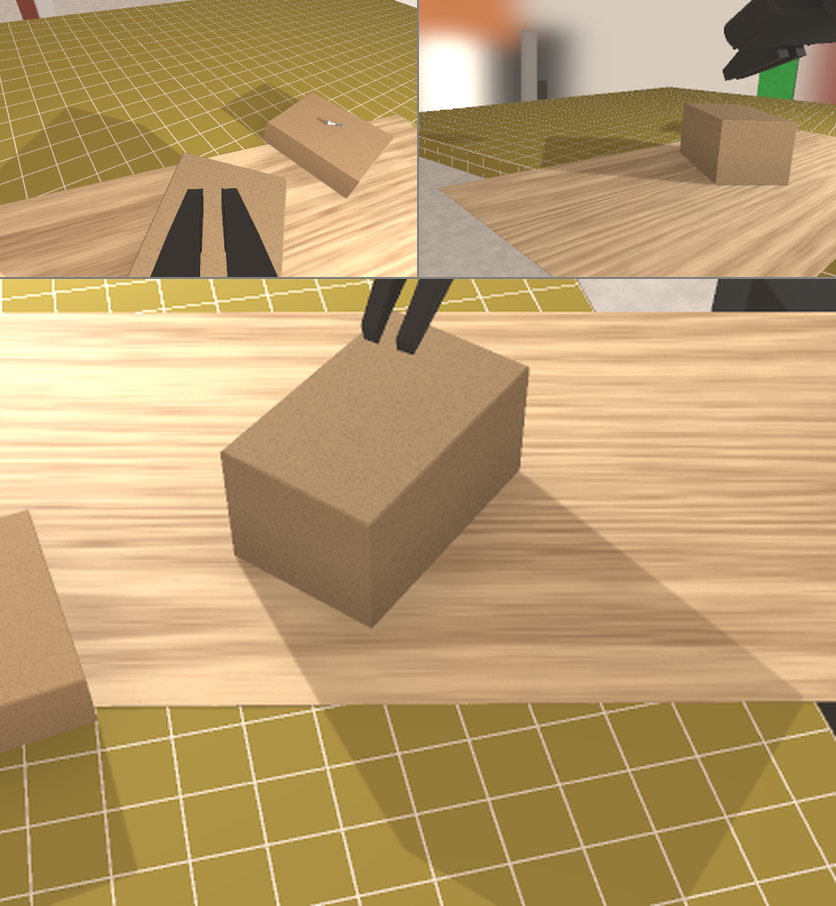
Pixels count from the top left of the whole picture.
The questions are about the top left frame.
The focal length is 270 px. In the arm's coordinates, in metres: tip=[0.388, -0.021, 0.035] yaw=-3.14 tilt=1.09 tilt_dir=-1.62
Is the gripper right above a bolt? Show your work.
Bolt: pixel (333, 123)
Spot straight below the gripper: (205, 237)
Offset right in the picture ≈ 0.147 m
Offset up in the picture ≈ 0.155 m
Picture right, in the arm's axes = (cos(yaw), sin(yaw)) = (cos(-3.14), sin(-3.14)) = (-1.000, -0.002)
Picture up, in the arm's axes = (-sin(yaw), cos(yaw)) = (0.002, -1.000)
Move = offset right * picture right + offset up * picture up = 0.147 * (-1.000, -0.002) + 0.155 * (0.002, -1.000) = (-0.147, -0.155) m
Goal = tip + move = (0.388, -0.021) + (-0.147, -0.155) = (0.241, -0.176) m
Distance to move = sqrt((-0.147)^2 + (-0.155)^2) = 0.214 m
Lined up (within 0.02 m)? 0.214 >= 0.02, so no
